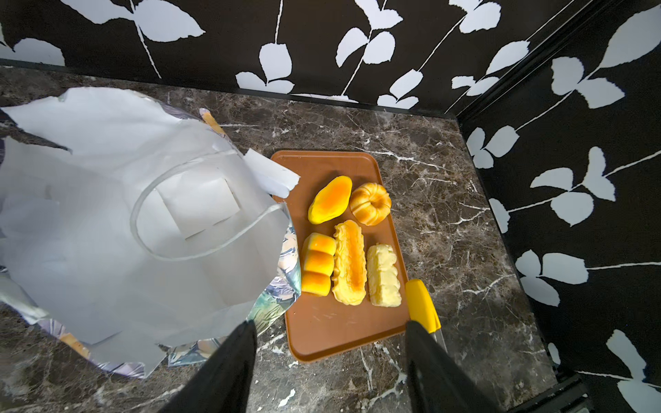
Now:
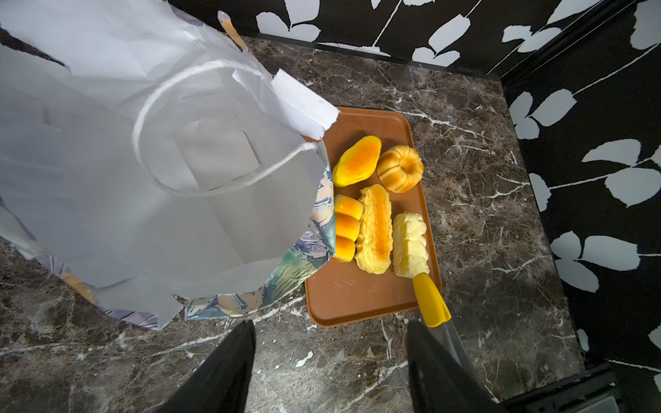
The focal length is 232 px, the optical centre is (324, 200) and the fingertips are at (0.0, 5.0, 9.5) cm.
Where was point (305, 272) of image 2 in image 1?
[274, 314]
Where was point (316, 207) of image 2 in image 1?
[282, 257]
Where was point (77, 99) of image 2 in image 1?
[75, 174]
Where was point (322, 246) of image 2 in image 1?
[290, 289]
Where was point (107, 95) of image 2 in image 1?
[101, 167]
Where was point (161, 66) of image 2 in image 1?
[149, 141]
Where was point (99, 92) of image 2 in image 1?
[94, 166]
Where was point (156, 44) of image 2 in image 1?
[146, 126]
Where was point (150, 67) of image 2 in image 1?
[140, 143]
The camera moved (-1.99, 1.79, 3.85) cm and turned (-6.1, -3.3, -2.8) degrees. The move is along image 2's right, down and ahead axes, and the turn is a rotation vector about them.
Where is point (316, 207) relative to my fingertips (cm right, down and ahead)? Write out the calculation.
Same point in image 1: (282, 257)
Lens distortion: small
With the camera's turn undone = (282, 257) rotated by (6.1, 3.3, 2.8) degrees = (294, 229)
Disparity in x = 294 - 316 = -22 px
Pixels from centre = 294 - 324 = -30 px
Depth = (focal length * move right - pixels from centre * move ahead) / disparity = (232 * (-1.99) - (-30) * 3.85) / (-22) = (-461.68 - (-115.5)) / (-22) = -346.18 / (-22) = 15.7 cm
Right of the camera = (x - centre x) * depth / focal length = (316 - 324) * 15.7 / 232 = -0.5 cm
Down from the camera = (y - centre y) * depth / focal length = (207 - 200) * 15.7 / 232 = 0.5 cm
From the fingertips = (right, down, depth) - fingertips = (-0.5, 0.5, 15.7) - (0.0, 5.0, 9.5) = (-0.5, -4.5, 6.2) cm
If I closed now, would that point be between the fingertips? no
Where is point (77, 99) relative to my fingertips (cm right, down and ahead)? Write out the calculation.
Same point in image 1: (75, 174)
Lens distortion: small, but non-square pixels can throw off triangulation
Depth ~ 18.1 cm
Right of the camera ~ -19.3 cm
Down from the camera ~ -7.4 cm
From the fingertips = (right, down, depth) - fingertips = (-19.3, -7.4, 18.1) - (0.0, 5.0, 9.5) = (-19.3, -12.4, 8.6) cm
If I closed now, would that point be between the fingertips? no
